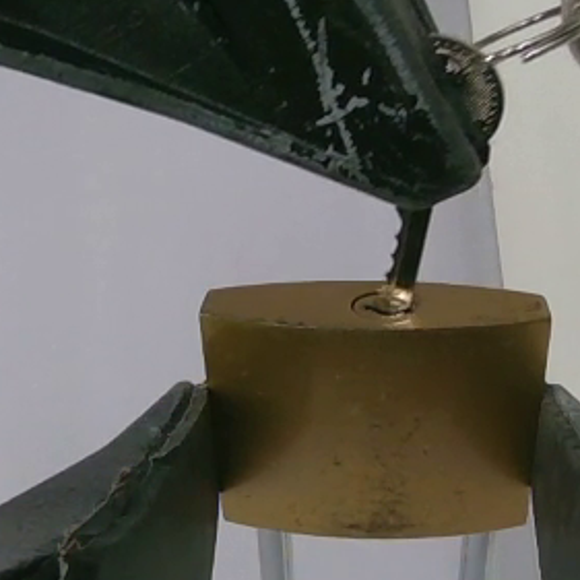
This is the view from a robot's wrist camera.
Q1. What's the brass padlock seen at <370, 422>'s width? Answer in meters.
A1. 0.052 meters.

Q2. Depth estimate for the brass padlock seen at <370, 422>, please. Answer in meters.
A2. 0.122 meters.

